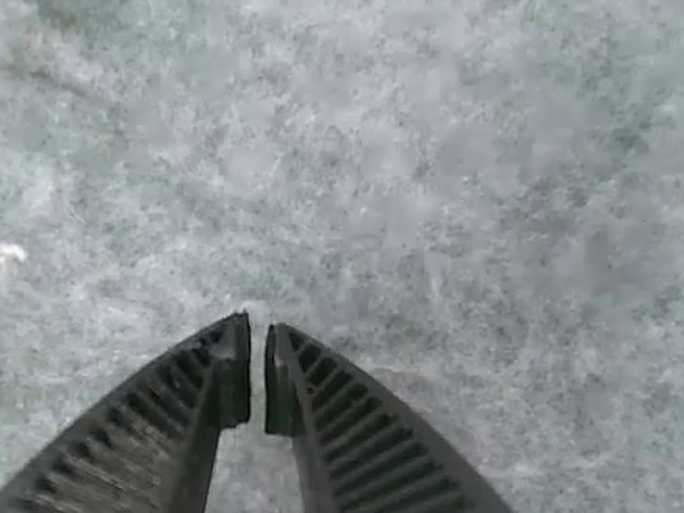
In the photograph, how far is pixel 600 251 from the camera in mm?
159

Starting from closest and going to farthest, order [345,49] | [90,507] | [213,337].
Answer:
[90,507] → [213,337] → [345,49]

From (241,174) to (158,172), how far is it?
1.7 cm

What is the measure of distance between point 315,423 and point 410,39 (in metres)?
0.09

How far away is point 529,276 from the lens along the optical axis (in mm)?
156

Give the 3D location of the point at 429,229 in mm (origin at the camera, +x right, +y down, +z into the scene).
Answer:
(19, -6, 154)

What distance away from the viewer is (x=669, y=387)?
160mm

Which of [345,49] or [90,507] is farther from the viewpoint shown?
[345,49]

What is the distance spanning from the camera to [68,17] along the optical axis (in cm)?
14.4

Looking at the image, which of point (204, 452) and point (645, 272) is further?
point (645, 272)

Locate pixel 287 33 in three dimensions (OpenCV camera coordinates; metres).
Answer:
(-0.012, -0.049, 0.151)

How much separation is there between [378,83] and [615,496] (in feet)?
0.34

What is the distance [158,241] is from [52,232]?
0.02 m

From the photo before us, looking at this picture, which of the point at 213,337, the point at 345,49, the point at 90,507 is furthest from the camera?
the point at 345,49

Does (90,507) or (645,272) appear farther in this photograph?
(645,272)

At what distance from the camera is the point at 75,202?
14.1 centimetres

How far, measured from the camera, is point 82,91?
0.14 meters

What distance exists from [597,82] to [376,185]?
5.7 cm

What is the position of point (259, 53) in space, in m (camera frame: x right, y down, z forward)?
(-0.018, -0.044, 0.150)

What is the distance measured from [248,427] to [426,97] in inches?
3.16

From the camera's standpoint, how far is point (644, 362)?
0.16 meters

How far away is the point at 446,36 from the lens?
0.16m

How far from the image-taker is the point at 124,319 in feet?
0.46
